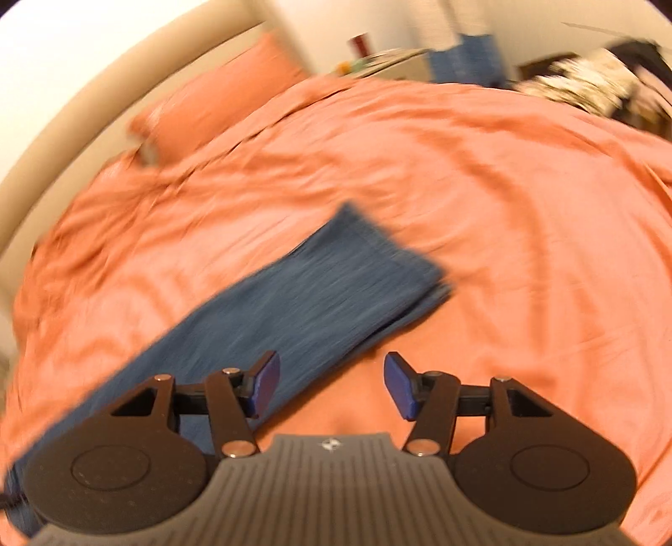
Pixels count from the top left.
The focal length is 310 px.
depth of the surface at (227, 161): 680 millimetres
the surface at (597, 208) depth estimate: 210 millimetres
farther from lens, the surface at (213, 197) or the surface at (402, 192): The surface at (213, 197)
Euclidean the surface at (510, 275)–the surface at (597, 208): 121 millimetres
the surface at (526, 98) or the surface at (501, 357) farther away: The surface at (526, 98)
